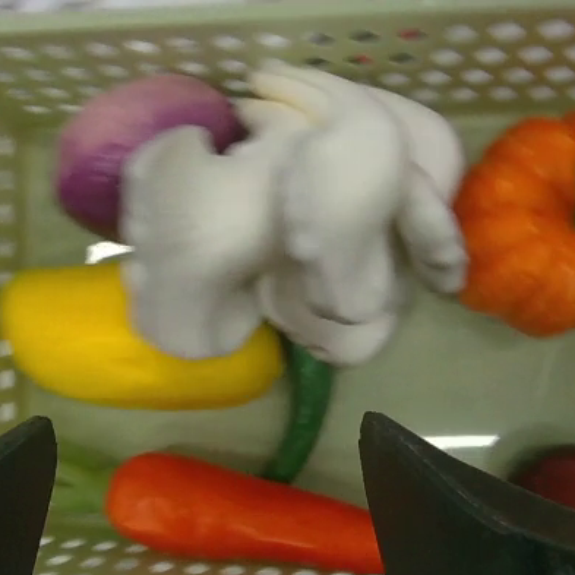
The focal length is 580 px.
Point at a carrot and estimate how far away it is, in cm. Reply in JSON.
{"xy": [182, 505], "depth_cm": 23.0}
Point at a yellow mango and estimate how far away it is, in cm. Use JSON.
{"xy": [73, 340], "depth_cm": 22.0}
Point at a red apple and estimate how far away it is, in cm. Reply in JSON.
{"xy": [574, 476], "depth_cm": 21.8}
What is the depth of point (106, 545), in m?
0.26
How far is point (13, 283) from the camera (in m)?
0.24
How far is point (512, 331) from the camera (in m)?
0.25
